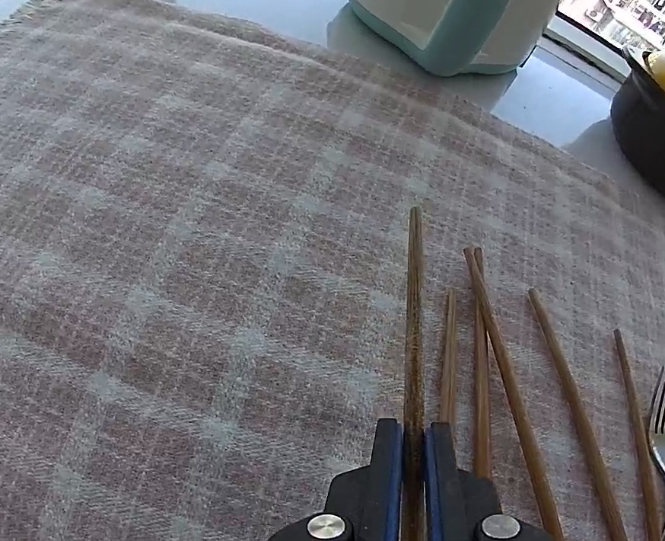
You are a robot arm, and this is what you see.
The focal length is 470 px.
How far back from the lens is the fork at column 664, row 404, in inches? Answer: 8.2 in
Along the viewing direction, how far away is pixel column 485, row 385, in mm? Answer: 191 mm
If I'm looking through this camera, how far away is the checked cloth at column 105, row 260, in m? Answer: 0.188 m
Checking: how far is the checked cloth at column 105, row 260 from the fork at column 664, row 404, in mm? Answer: 297 mm
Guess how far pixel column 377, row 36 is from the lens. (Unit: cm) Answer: 34.1 cm
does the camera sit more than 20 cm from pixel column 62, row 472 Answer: no
